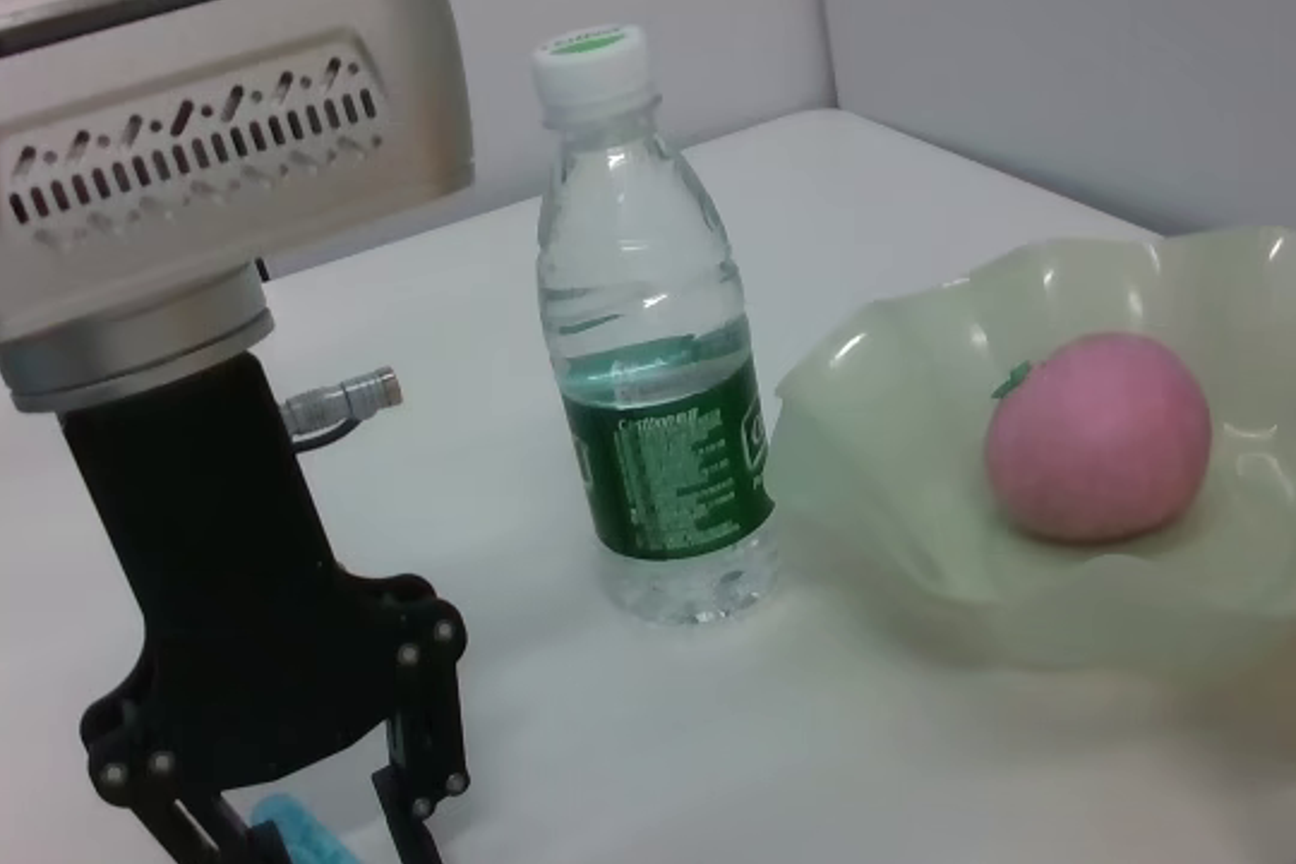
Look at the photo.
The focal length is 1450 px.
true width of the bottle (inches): 2
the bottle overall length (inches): 7
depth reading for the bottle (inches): 16
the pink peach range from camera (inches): 17
